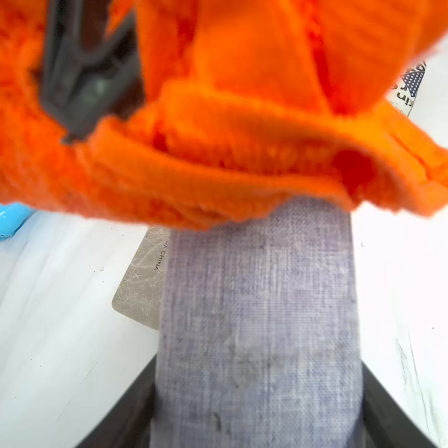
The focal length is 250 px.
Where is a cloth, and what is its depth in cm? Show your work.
Position in the image: (258, 374)
Edge pixels: (161, 323), (357, 323)
Size in the image = 357 - 161 = 196 px
Physical size ≈ 5.4 cm
Depth = focal length * physical size / size in the image = 250 * 5.4 / 196 = 6.9 cm
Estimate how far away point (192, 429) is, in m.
0.06
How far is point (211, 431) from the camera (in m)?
0.06
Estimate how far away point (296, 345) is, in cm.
6.4
